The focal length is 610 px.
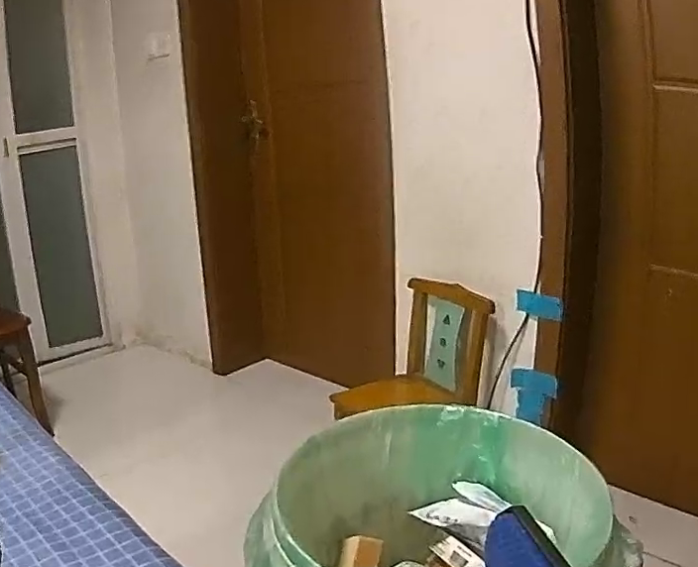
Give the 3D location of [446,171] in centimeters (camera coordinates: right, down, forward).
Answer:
(23.0, -25.8, 138.6)

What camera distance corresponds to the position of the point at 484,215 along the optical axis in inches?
52.88

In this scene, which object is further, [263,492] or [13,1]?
[13,1]

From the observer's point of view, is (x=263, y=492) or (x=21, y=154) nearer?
(x=263, y=492)

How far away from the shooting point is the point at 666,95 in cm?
117.7

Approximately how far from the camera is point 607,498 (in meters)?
0.352

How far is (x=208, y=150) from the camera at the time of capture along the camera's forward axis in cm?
203.2

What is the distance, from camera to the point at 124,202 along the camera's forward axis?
2.436 metres

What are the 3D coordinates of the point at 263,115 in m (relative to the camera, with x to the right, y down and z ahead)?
(-0.283, -0.588, 2.046)

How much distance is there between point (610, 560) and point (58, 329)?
249.2cm

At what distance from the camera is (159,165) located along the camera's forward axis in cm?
220.5

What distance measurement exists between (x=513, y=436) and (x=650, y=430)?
111.0 cm

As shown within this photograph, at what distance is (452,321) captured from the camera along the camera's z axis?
1.392 m

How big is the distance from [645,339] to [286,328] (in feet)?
4.299

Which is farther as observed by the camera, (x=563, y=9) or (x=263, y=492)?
(x=263, y=492)

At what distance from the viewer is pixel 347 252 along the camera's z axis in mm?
1928

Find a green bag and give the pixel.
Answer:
(442, 557)

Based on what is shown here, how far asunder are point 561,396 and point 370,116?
938mm
